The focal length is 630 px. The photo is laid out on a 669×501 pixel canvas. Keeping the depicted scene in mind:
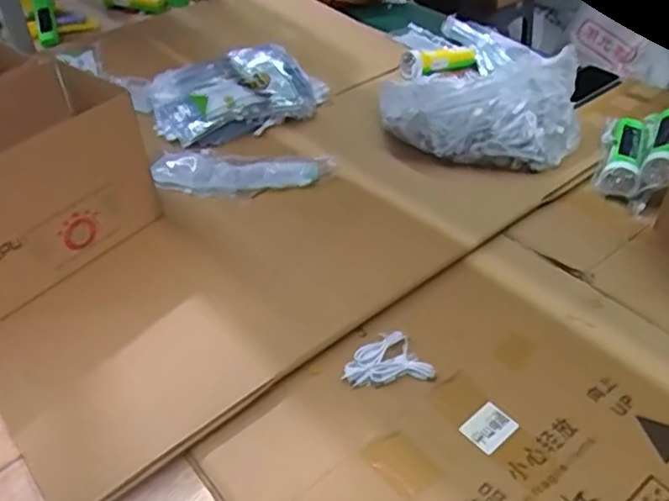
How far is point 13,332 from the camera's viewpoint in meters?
0.794

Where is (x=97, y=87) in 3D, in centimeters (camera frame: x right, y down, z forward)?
(-30.2, -20.7, 80.3)

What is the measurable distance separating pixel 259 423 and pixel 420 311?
0.764ft

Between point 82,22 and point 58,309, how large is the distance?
0.969m

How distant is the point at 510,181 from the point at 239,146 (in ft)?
1.465

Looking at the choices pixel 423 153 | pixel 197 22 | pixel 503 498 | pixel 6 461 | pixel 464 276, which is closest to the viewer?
pixel 503 498

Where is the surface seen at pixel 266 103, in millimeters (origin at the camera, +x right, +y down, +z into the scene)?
(-119, -257, 1104)

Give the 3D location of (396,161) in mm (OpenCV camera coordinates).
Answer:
(100, -144, 1024)

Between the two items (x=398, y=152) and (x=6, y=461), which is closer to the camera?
(x=6, y=461)

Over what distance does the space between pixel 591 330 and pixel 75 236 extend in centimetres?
65.5

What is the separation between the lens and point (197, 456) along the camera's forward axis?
633 mm

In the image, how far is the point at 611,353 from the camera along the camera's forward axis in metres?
0.717

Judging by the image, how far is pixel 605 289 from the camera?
801mm

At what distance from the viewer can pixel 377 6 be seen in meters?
1.640

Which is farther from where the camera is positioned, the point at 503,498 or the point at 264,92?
the point at 264,92

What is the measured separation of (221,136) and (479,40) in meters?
0.654

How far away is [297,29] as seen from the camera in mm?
1573

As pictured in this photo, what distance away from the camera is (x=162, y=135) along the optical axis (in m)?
1.080

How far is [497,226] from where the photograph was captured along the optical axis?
0.888 meters

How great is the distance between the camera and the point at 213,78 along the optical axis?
44.67 inches

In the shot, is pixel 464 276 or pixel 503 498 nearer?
pixel 503 498

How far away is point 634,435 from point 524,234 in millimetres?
320

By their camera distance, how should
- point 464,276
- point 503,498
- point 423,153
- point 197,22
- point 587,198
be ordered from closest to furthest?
point 503,498, point 464,276, point 587,198, point 423,153, point 197,22
